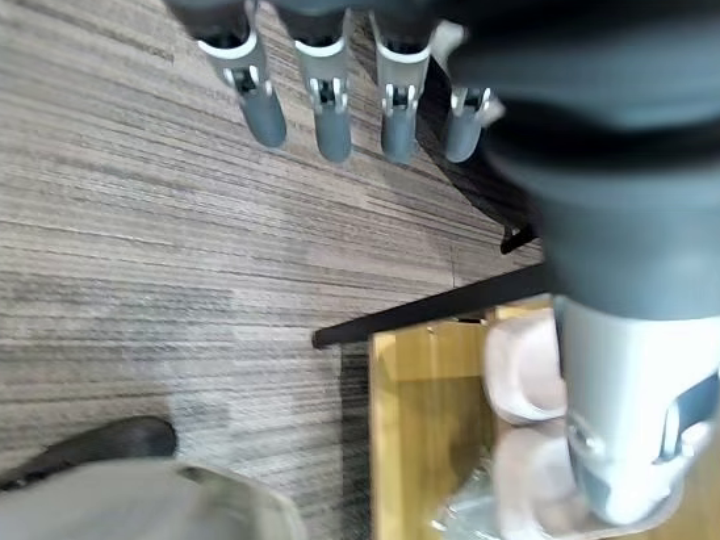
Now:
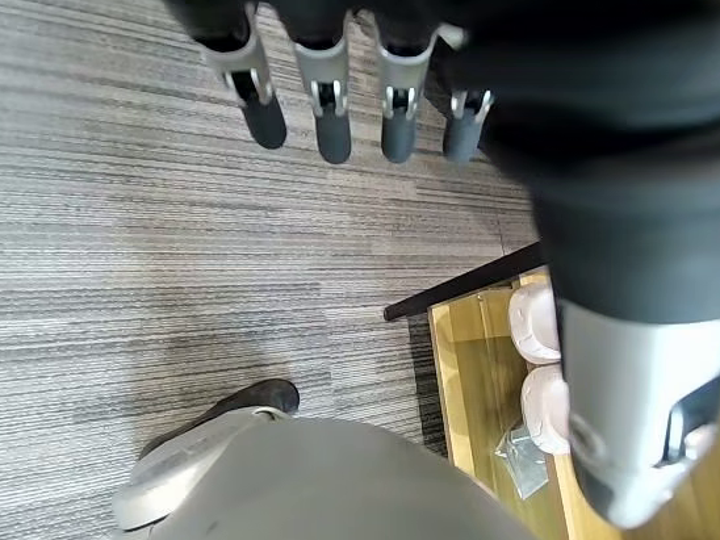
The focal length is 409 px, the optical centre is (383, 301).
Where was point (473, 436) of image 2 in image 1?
[407, 502]
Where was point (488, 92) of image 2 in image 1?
on the gripper
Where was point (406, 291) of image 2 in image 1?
[343, 312]
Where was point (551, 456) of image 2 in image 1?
out of view
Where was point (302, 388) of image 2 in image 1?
[185, 430]
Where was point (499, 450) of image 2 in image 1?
[436, 519]
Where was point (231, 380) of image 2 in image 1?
[77, 415]
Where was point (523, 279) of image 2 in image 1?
[502, 311]
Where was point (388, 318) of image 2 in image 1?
[317, 344]
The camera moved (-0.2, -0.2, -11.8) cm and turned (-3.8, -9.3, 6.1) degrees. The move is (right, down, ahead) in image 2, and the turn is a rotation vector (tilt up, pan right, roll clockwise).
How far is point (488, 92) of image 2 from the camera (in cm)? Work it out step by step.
In image 1: it moves with the camera, so can't triangulate
Depth by eye ≈ 6.3 cm
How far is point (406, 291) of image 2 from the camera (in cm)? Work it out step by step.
In image 1: (343, 312)
Lens distortion: small
Corrected for the turn = (343, 312) rotated by (3.8, 9.3, -6.1) degrees = (409, 286)
Shift in y = 286 - 291 = -5 px, too small to triangulate
Depth by eye ≈ 68.7 cm
